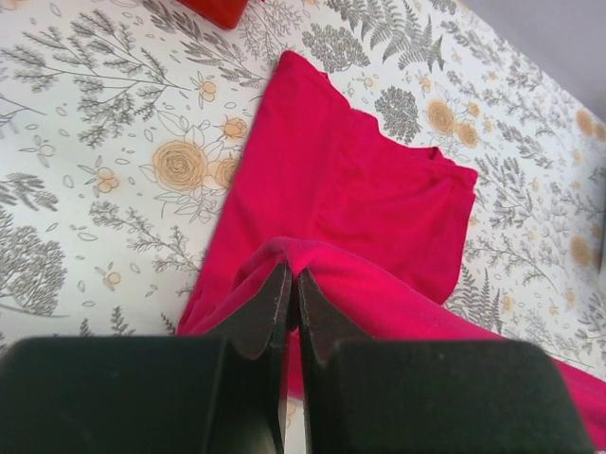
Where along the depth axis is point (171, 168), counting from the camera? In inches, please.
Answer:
10.7
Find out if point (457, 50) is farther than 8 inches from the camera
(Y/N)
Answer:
Y.
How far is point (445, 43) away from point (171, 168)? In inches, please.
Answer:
14.1
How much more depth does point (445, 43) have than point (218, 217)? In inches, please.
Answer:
6.0
